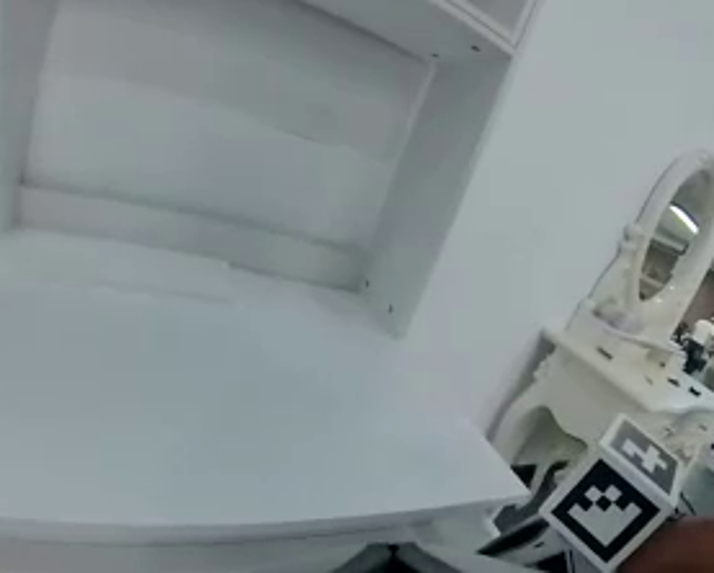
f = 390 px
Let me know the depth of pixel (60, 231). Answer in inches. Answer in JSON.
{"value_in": 24.6}
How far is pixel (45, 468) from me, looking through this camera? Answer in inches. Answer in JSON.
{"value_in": 8.9}
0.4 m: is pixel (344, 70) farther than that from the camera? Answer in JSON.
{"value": true}
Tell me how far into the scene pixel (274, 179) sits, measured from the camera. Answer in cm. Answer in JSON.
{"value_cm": 74.8}
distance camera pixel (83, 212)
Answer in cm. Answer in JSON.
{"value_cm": 63.4}
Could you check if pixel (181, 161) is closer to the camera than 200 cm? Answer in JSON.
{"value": true}
